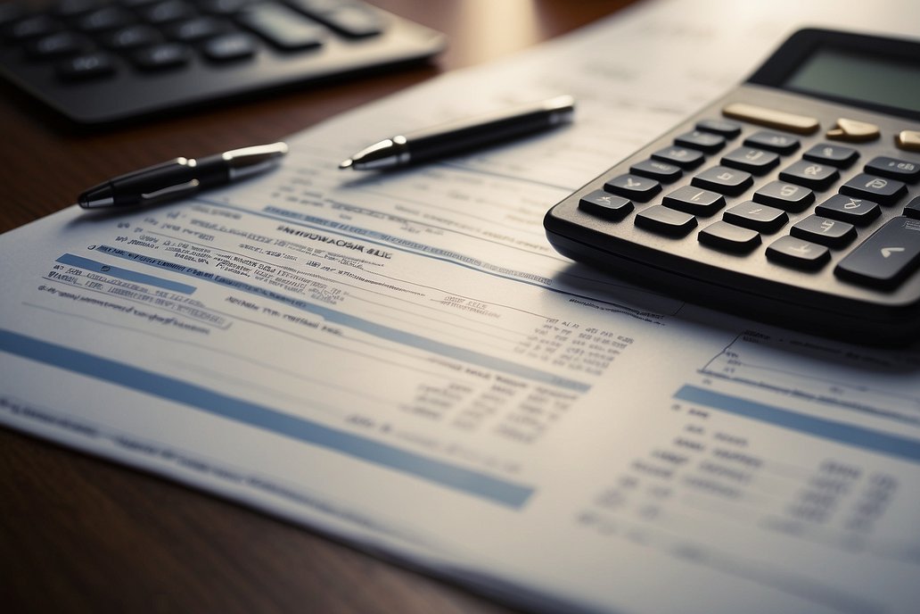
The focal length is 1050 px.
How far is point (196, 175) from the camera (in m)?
0.432
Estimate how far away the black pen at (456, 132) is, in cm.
48.0
